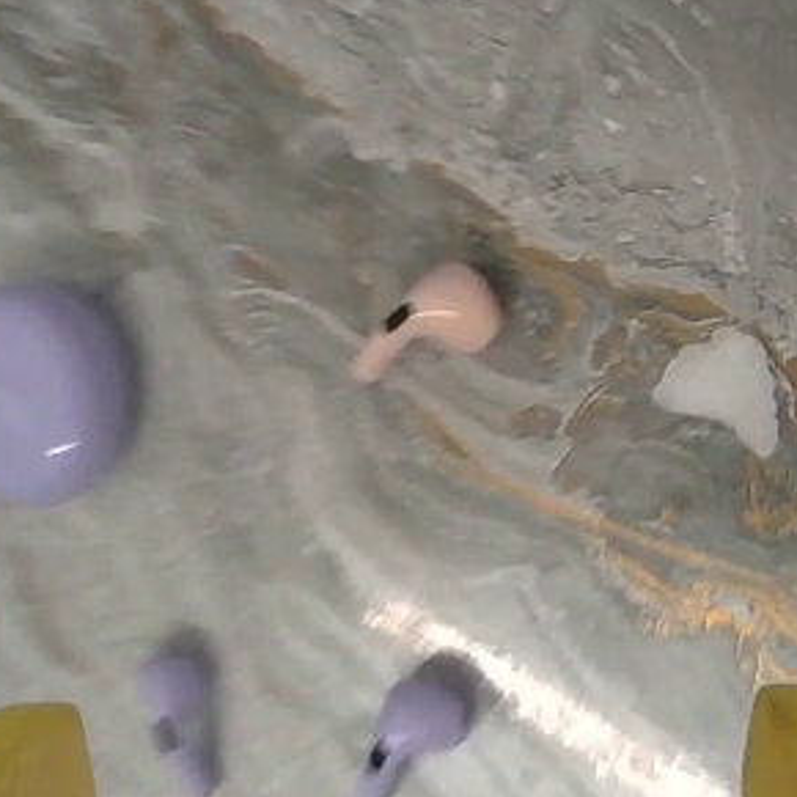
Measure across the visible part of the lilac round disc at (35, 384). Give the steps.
Actual span ≈ 4.8 cm
Edge pixels: (35, 284), (35, 504)
Span in pixels = 504 − 284 = 220 px
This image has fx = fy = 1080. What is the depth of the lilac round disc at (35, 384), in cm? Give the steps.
Depth = focal length × actual span / span in pixels = 1080 × 4.8 / 220 = 23.6 cm
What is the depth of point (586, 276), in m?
0.19
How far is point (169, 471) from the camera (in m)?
0.23
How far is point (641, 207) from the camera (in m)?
0.18
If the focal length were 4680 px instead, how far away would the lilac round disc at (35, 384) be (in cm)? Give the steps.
Depth = focal length × actual span / span in pixels = 4680 × 4.8 / 220 = 102.1 cm
